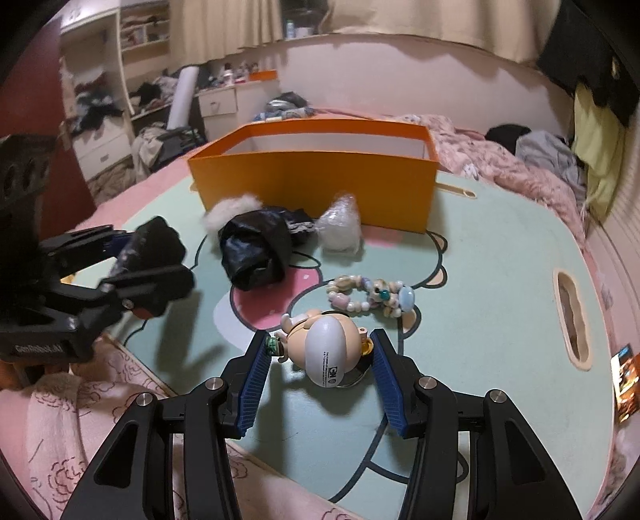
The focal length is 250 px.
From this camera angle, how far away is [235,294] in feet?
0.553

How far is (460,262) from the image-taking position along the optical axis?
173mm

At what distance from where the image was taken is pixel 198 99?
4.119ft

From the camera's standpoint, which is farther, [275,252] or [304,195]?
[304,195]

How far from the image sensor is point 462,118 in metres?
0.986

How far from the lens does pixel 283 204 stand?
219mm

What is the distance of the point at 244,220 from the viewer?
14.8cm

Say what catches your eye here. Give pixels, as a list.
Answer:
- bead bracelet (370, 296)
- pink quilt (100, 420)
- slot handle (572, 320)

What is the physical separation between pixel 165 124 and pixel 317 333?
2.021 metres

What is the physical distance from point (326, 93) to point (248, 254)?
5.306ft

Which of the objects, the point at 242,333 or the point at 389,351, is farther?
the point at 242,333

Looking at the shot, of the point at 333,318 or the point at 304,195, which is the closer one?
the point at 333,318

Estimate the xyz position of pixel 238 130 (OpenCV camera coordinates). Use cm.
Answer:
(-10.8, -18.8, 27.6)

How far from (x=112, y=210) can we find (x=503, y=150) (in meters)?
1.648

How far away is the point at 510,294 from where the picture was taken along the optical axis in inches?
5.74

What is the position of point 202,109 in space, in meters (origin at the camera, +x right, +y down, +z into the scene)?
(-0.818, -1.130, 1.296)

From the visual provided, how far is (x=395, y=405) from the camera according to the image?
2.84 inches

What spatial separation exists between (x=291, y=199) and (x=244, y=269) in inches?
3.86
